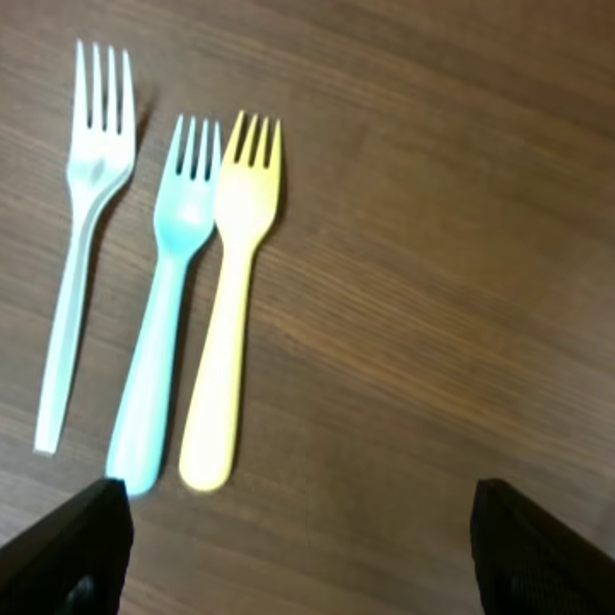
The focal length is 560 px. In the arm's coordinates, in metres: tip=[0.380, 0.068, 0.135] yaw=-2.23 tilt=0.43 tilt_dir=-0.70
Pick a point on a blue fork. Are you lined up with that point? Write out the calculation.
Blue fork: at (187, 193)
Going straight down, the gripper lands at: (296, 379)
Offset right in the picture ≈ -0.047 m
Offset up in the picture ≈ 0.079 m
Picture right, in the arm's axes = (cos(yaw), sin(yaw)) = (cos(-2.23), sin(-2.23)) = (-0.612, -0.790)
Picture up, in the arm's axes = (-sin(yaw), cos(yaw)) = (0.790, -0.612)
Move = offset right · picture right + offset up · picture up = -0.047 · (-0.612, -0.790) + 0.079 · (0.790, -0.612) = (0.091, -0.011) m
Goal = tip + move = (0.380, 0.068) + (0.091, -0.011) = (0.471, 0.057) m
Length of the move = √(0.091² + (-0.011)²) = 0.092 m
Lined up (within 0.02 m)? 0.092 ≥ 0.02, so no
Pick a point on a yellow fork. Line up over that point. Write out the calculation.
Yellow fork: at (246, 195)
Going straight down, the gripper lands at: (296, 379)
Offset right in the picture ≈ -0.022 m
Offset up in the picture ≈ 0.077 m
Picture right, in the arm's axes = (cos(yaw), sin(yaw)) = (cos(-2.23), sin(-2.23)) = (-0.612, -0.790)
Picture up, in the arm's axes = (-sin(yaw), cos(yaw)) = (0.790, -0.612)
Move = offset right · picture right + offset up · picture up = -0.022 · (-0.612, -0.790) + 0.077 · (0.790, -0.612) = (0.074, -0.030) m
Goal = tip + move = (0.380, 0.068) + (0.074, -0.030) = (0.454, 0.038) m
Length of the move = √(0.074² + (-0.030)²) = 0.080 m
Lined up already (within 0.02 m)? 0.080 ≥ 0.02, so no
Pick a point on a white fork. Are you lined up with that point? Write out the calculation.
White fork: at (103, 134)
Going straight down, the gripper lands at: (296, 379)
Offset right in the picture ≈ -0.082 m
Offset up in the picture ≈ 0.103 m
Picture right, in the arm's axes = (cos(yaw), sin(yaw)) = (cos(-2.23), sin(-2.23)) = (-0.612, -0.790)
Picture up, in the arm's axes = (-sin(yaw), cos(yaw)) = (0.790, -0.612)
Move = offset right · picture right + offset up · picture up = -0.082 · (-0.612, -0.790) + 0.103 · (0.790, -0.612) = (0.132, 0.002) m
Goal = tip + move = (0.380, 0.068) + (0.132, 0.002) = (0.512, 0.070) m
Length of the move = √(0.132² + 0.002²) = 0.132 m
Lined up (within 0.02 m)? 0.132 ≥ 0.02, so no
